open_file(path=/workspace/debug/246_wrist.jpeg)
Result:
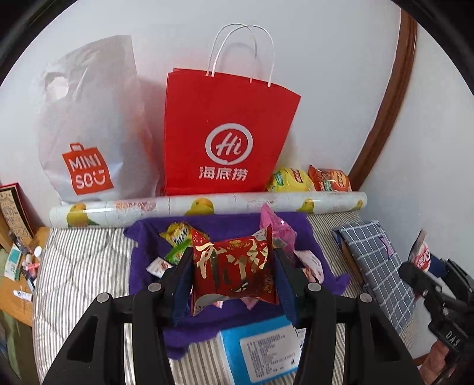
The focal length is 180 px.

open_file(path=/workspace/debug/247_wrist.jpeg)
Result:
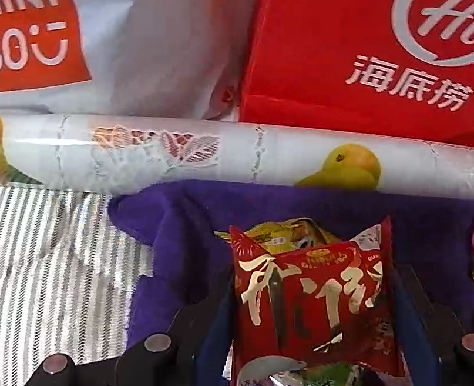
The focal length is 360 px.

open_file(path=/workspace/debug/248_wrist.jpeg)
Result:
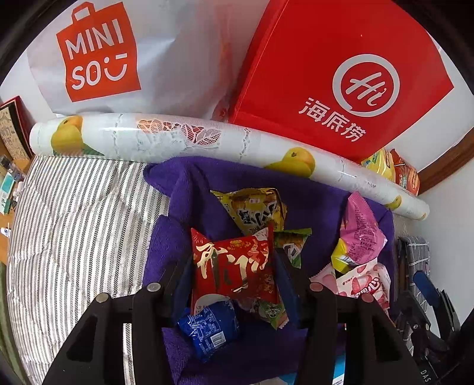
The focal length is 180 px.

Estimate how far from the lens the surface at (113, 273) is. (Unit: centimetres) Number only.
13.8
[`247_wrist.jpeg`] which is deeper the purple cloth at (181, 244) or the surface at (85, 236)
surface at (85, 236)
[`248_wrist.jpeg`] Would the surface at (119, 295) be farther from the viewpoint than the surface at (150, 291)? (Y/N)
Y
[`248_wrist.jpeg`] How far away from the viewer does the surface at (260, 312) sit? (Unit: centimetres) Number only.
13.7
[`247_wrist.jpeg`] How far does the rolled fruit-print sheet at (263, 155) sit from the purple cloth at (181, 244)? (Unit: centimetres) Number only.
7.0
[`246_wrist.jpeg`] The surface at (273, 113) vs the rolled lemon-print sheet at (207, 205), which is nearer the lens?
surface at (273, 113)
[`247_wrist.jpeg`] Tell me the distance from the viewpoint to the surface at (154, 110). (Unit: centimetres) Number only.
22.7
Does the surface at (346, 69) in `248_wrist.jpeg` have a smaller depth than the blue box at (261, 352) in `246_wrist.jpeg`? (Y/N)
Y
